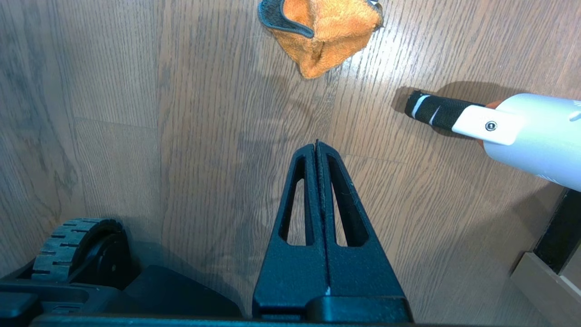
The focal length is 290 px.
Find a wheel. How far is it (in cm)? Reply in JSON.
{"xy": [79, 233], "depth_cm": 41.0}
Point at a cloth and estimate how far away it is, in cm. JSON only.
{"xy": [321, 28], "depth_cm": 32.0}
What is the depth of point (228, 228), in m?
0.493
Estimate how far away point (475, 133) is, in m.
0.298
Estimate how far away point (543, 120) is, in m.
0.263
